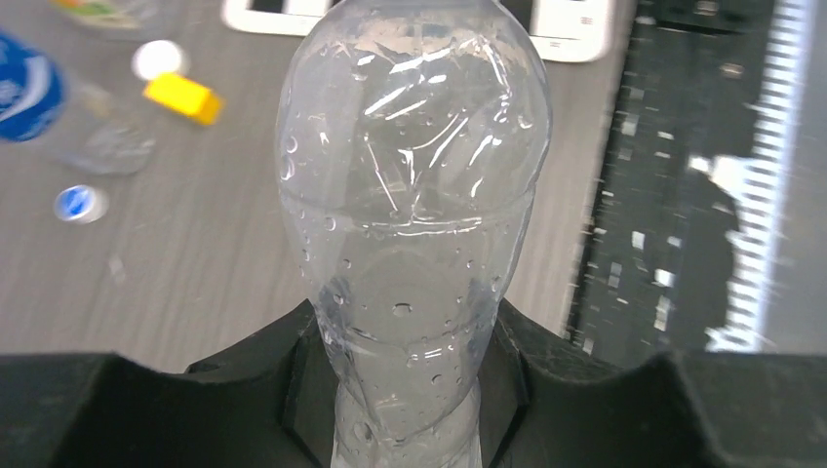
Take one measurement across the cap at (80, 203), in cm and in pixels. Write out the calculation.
True size ≈ 3.2 cm
Opposite edges: (78, 222), (83, 185)
Size in the image = √((83 - 78)² + (222 - 185)²) = 37 px
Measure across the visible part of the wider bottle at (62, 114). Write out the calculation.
True size ≈ 5.7 cm
Opposite edges: (41, 152), (82, 81)
Size in the image = √((82 - 41)² + (152 - 81)²) = 82 px
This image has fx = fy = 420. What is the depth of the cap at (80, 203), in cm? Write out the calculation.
Depth = focal length · true size / size in the image = 420 · 3.2 / 37 = 36.3 cm
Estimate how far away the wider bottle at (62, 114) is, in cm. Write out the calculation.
Depth = focal length · true size / size in the image = 420 · 5.7 / 82 = 29.2 cm
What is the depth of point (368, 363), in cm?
8.3
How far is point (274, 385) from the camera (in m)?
0.066
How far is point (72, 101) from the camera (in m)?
0.285
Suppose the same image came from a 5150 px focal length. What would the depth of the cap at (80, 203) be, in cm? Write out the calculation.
Depth = focal length · true size / size in the image = 5150 · 3.2 / 37 = 445.4 cm
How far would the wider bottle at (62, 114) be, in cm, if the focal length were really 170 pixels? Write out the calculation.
Depth = focal length · true size / size in the image = 170 · 5.7 / 82 = 11.8 cm
